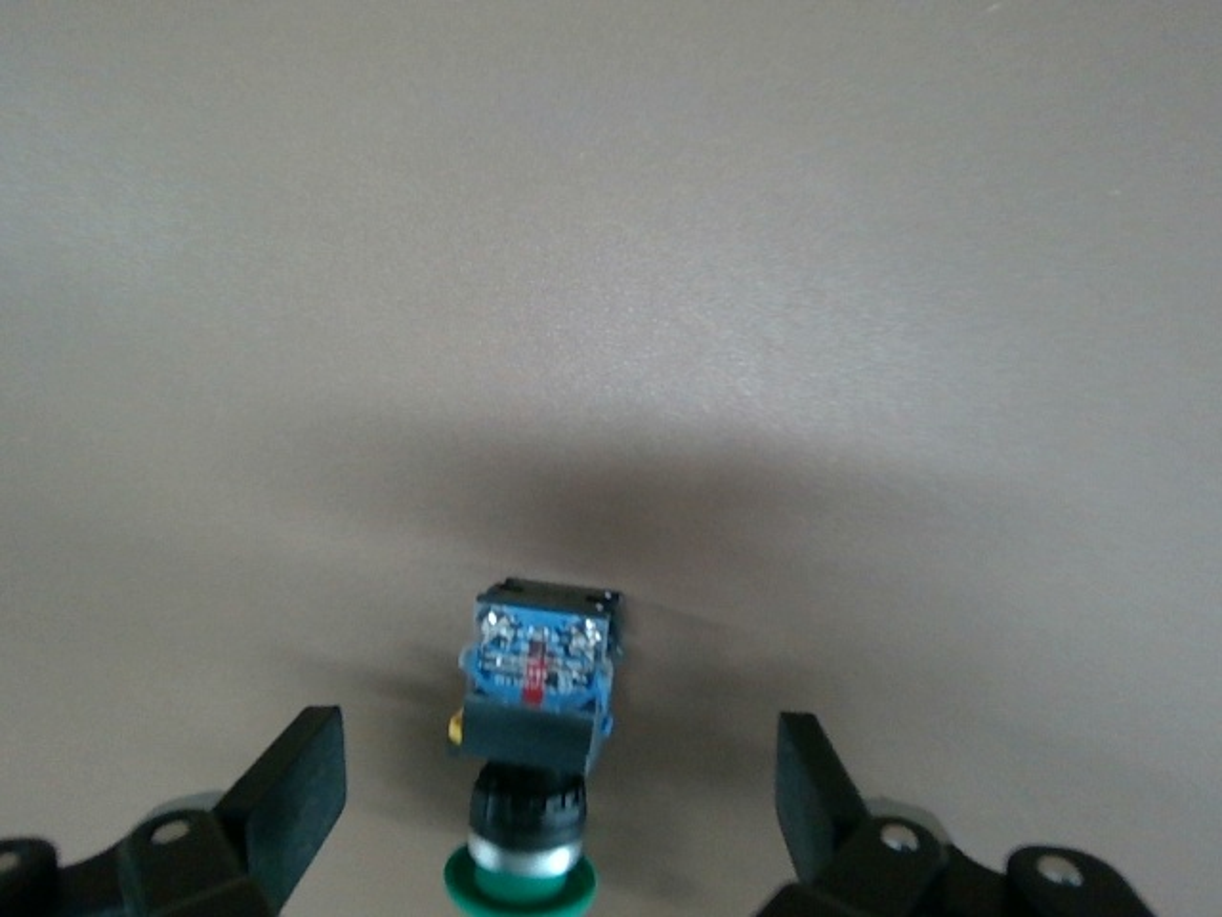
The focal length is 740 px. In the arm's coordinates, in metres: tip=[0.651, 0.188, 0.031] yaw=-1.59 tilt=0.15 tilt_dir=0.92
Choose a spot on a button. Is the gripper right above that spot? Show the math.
Button: pixel (539, 660)
Spot straight below the gripper: (572, 718)
Error right in the image ≈ -0.008 m
Error up in the image ≈ 0.014 m
Image right, in the arm's axes = (cos(yaw), sin(yaw)) = (cos(-1.59), sin(-1.59)) = (-0.019, -1.000)
Image up, in the arm's axes = (-sin(yaw), cos(yaw)) = (1.000, -0.019)
Move = error right × image right + error up × image up = -0.008 × (-0.019, -1.000) + 0.014 × (1.000, -0.019) = (0.014, 0.008) m
New position = tip + move = (0.651, 0.188) + (0.014, 0.008) = (0.665, 0.196) m
Distance to move = √(0.014² + 0.008²) = 0.016 m
Lined up (within 0.02 m)? 0.016 < 0.02, so yes
